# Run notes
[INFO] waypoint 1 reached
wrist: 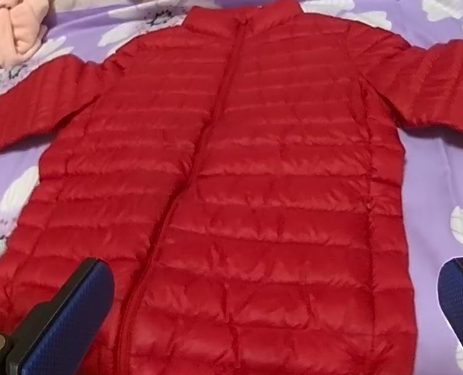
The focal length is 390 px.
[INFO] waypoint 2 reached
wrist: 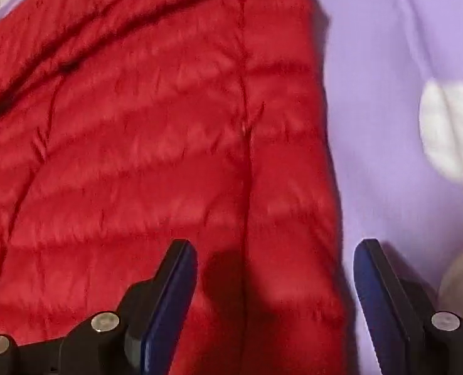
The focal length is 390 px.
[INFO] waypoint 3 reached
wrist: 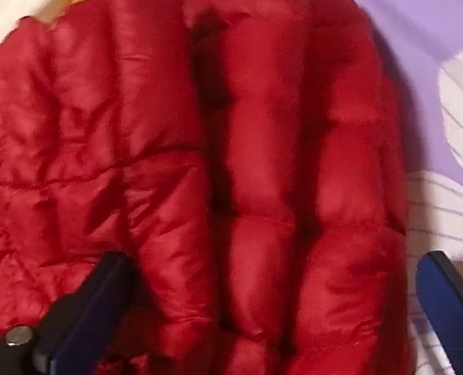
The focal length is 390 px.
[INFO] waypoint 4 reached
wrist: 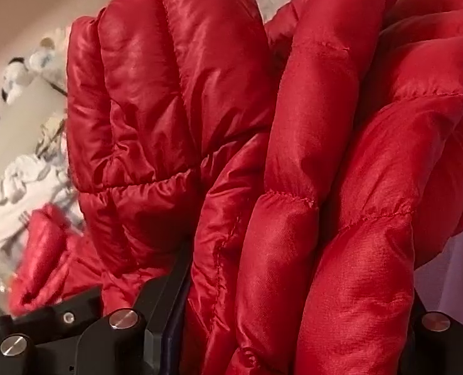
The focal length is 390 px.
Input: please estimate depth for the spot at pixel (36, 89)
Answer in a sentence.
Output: It's about 49.6 inches away.
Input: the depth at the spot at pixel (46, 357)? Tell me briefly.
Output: Roughly 3.1 inches.
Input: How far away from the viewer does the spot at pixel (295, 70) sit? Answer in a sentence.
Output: The spot at pixel (295, 70) sits about 3.2 inches away.
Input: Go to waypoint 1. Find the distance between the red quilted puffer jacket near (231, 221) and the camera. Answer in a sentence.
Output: That's 11.7 inches.
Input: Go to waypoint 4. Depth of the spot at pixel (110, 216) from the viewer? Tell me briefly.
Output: 4.3 inches, roughly.
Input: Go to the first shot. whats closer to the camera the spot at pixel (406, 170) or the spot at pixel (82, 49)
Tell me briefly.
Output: The spot at pixel (406, 170), I think.
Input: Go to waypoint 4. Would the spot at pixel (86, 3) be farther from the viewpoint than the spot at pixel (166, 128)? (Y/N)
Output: Y
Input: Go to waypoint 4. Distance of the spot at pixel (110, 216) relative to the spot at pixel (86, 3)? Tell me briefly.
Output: Somewhere around 66.4 inches.
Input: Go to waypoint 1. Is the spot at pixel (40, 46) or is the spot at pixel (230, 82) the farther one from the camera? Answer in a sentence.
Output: It's the spot at pixel (40, 46).
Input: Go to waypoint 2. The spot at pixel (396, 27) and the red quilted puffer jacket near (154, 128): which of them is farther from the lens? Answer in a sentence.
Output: It's the red quilted puffer jacket near (154, 128).
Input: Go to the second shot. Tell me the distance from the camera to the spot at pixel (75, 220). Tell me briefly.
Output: 6.9 inches.
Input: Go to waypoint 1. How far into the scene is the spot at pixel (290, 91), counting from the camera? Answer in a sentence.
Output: The spot at pixel (290, 91) sits about 15.4 inches away.
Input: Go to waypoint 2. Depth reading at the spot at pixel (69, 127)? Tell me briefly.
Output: 8.6 inches or so.
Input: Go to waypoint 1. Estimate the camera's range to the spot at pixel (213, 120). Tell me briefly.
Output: Looks like 15.5 inches.
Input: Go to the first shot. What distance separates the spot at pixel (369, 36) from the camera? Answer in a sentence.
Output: That's 16.5 inches.
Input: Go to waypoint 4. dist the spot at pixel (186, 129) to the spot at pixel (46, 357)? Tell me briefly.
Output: Best guess: 2.6 inches.
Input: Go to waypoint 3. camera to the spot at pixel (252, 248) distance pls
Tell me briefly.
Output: About 4.3 inches.
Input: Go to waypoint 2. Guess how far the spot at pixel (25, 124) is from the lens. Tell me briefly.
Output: Roughly 10.6 inches.
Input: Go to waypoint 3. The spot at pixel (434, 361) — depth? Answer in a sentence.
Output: Its depth is about 4.1 inches.
